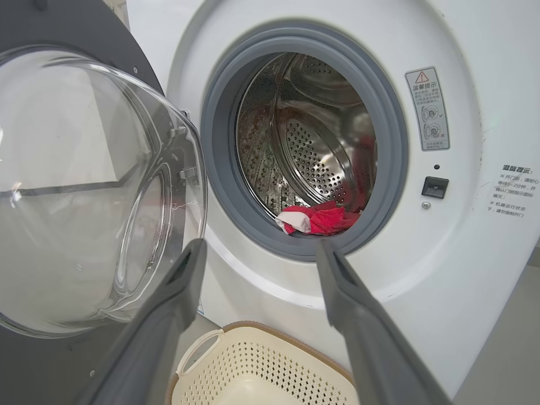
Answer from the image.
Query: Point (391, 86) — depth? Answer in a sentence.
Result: Along the camera's viewing axis, point (391, 86) is 12.2 inches out.
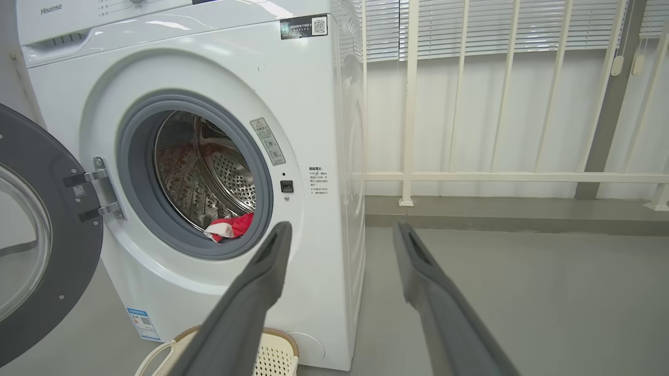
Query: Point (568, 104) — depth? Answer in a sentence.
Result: Along the camera's viewing axis, point (568, 104) is 45.1 inches out.
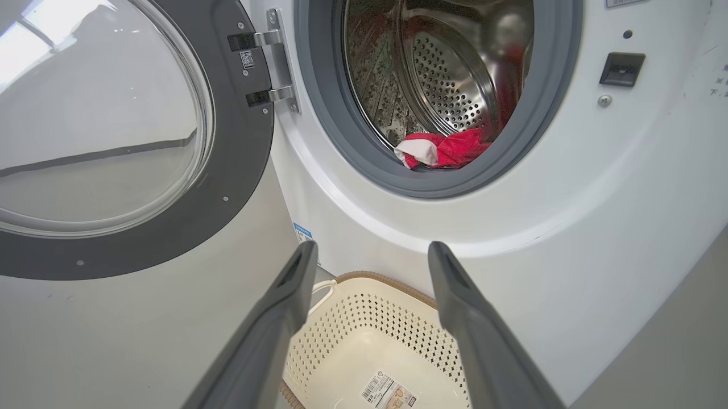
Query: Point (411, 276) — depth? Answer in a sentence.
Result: Along the camera's viewing axis, point (411, 276) is 17.9 inches out.
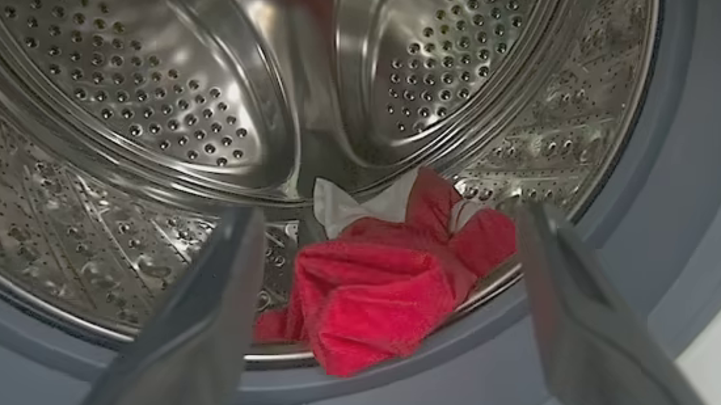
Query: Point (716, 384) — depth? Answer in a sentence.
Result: Along the camera's viewing axis, point (716, 384) is 10.0 inches out.
